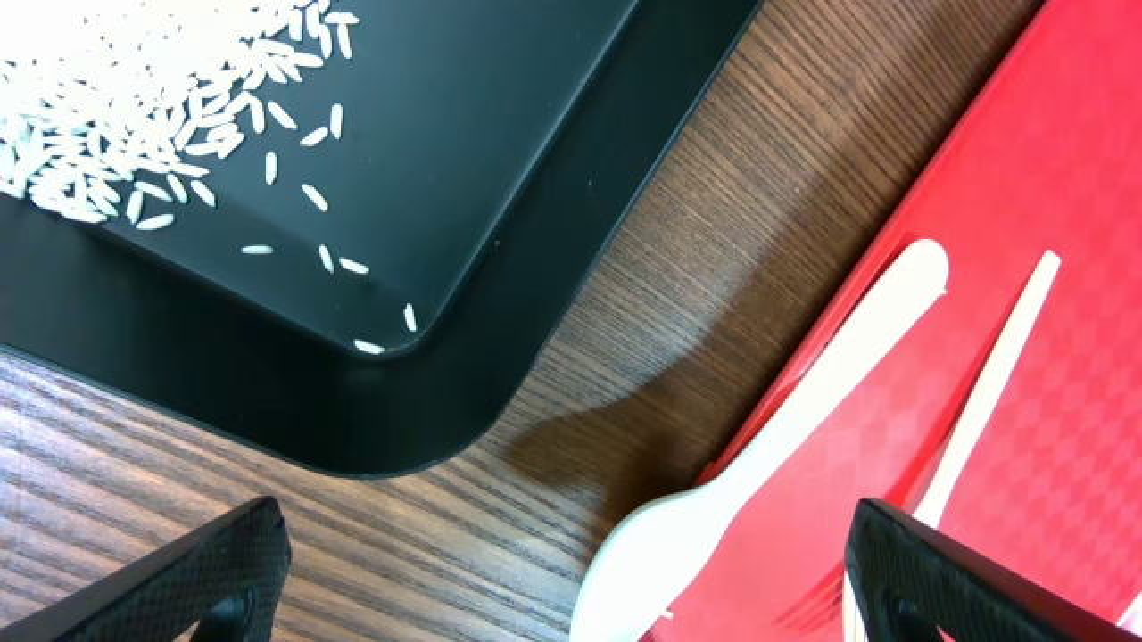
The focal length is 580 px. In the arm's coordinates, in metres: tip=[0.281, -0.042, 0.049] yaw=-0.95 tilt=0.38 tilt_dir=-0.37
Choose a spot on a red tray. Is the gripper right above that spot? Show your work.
Red tray: at (1028, 186)
Spot straight below the gripper: (494, 393)
Error right in the image ~ 0.179 m
Error up in the image ~ 0.055 m
Image right, in the arm's axes = (cos(yaw), sin(yaw)) = (cos(-0.95), sin(-0.95)) = (0.582, -0.813)
Image up, in the arm's axes = (-sin(yaw), cos(yaw)) = (0.813, 0.582)
Move = error right * image right + error up * image up = 0.179 * (0.582, -0.813) + 0.055 * (0.813, 0.582) = (0.149, -0.114) m
Goal = tip + move = (0.281, -0.042) + (0.149, -0.114) = (0.430, -0.156) m
Distance to move = sqrt(0.149**2 + (-0.114)**2) = 0.188 m
Lined up (within 0.02 m)? 0.188 >= 0.02, so no
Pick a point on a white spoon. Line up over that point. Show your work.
White spoon: at (661, 544)
Spot straight below the gripper: (494, 393)
Error right in the image ~ 0.037 m
Error up in the image ~ -0.035 m
Image right, in the arm's axes = (cos(yaw), sin(yaw)) = (cos(-0.95), sin(-0.95)) = (0.582, -0.813)
Image up, in the arm's axes = (-sin(yaw), cos(yaw)) = (0.813, 0.582)
Move = error right * image right + error up * image up = 0.037 * (0.582, -0.813) + (-0.035) * (0.813, 0.582) = (-0.007, -0.050) m
Goal = tip + move = (0.281, -0.042) + (-0.007, -0.050) = (0.274, -0.092) m
Distance to move = sqrt((-0.007)**2 + (-0.050)**2) = 0.050 m
Lined up before moving (within 0.02 m)? 0.050 >= 0.02, so no
